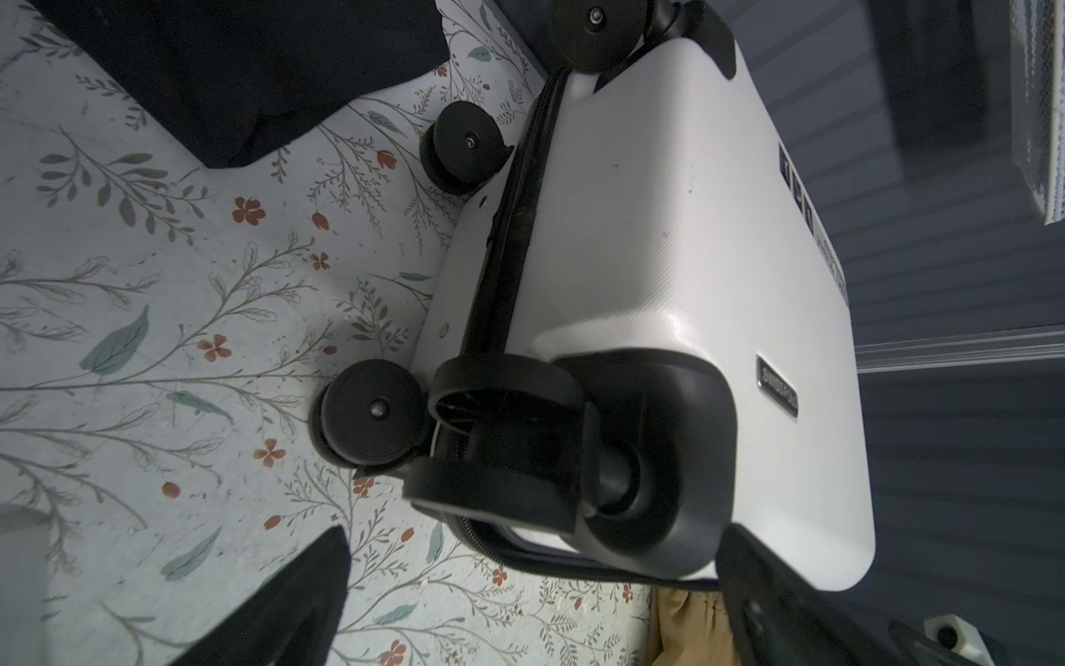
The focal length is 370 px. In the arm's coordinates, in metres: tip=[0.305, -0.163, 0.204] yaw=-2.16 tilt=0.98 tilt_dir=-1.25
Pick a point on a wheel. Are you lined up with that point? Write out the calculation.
Wheel: pixel (501, 450)
Where the gripper would land if it went straight down: (316, 484)
Error right in the image ≈ 0.011 m
Error up in the image ≈ 0.022 m
Image right, in the arm's axes = (cos(yaw), sin(yaw)) = (cos(-2.16), sin(-2.16)) = (-0.556, -0.831)
Image up, in the arm's axes = (-sin(yaw), cos(yaw)) = (0.831, -0.556)
Move = error right × image right + error up × image up = 0.011 × (-0.556, -0.831) + 0.022 × (0.831, -0.556) = (0.012, -0.021) m
Target = tip + move = (0.305, -0.163) + (0.012, -0.021) = (0.317, -0.184) m
Length of the move = √(0.012² + (-0.021)²) = 0.024 m
Lined up (within 0.02 m)? 0.024 ≥ 0.02, so no
